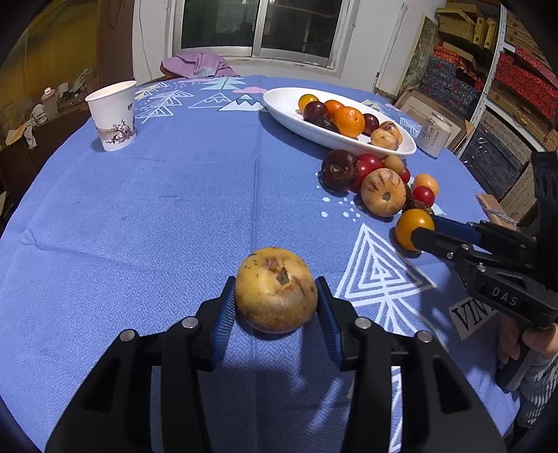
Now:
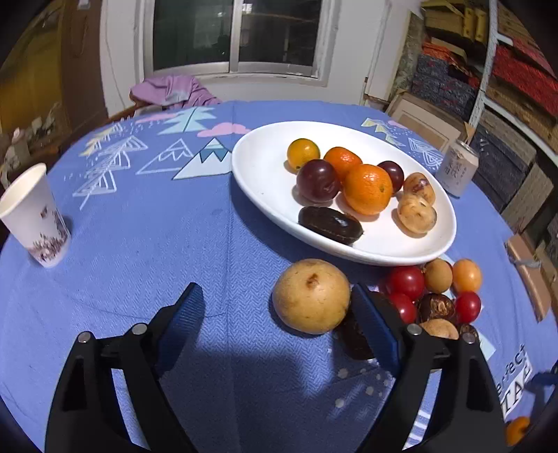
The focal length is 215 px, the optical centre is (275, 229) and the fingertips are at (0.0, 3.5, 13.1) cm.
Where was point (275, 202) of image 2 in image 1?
[288, 115]
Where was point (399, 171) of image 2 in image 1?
[375, 120]
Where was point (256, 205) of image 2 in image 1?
[276, 117]
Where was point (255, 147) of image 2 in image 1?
[276, 97]
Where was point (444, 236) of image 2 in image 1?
[401, 148]
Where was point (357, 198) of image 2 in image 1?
[340, 123]
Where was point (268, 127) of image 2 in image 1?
[286, 87]
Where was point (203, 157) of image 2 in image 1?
[238, 102]
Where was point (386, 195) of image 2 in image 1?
[359, 123]
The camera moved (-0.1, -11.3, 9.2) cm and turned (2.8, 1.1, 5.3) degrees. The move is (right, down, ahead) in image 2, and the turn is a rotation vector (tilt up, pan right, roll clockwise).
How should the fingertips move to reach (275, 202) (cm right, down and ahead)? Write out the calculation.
Match in image 1: (288, 115)
Lens distortion: too large to triangulate
Estimated depth ≈ 19.3 cm
Right of the camera = (x − centre x) × depth ÷ focal length = (275 − 275) × 19.3 ÷ 215 = 0.0 cm
Down from the camera = (y − centre y) × depth ÷ focal length = (202 − 229) × 19.3 ÷ 215 = -2.4 cm
Offset = (right, down, depth) − fingertips = (0.0, -2.4, 19.3) − (0.0, 3.5, 13.1) = (0.0, -5.9, 6.2) cm
Between the fingers? no
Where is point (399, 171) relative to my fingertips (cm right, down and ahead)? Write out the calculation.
Match in image 1: (375, 120)
Lens distortion: too large to triangulate
Estimated depth ≈ 20.8 cm
Right of the camera ≈ 14.1 cm
Down from the camera ≈ -6.7 cm
Offset = (right, down, depth) − fingertips = (14.1, -6.7, 20.8) − (0.0, 3.5, 13.1) = (14.1, -10.2, 7.7) cm
Between the fingers? no
